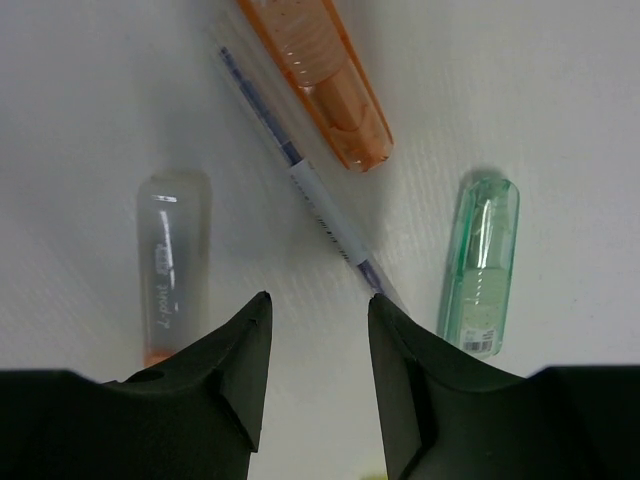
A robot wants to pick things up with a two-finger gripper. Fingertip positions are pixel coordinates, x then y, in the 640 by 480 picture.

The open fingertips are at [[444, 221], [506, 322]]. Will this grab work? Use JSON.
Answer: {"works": false, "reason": "slips"}

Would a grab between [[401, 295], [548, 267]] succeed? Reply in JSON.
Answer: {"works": true}

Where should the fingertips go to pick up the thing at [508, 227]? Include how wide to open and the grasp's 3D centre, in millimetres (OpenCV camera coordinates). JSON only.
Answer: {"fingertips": [[408, 270], [543, 280]], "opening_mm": 63, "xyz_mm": [66, 13, 172]}

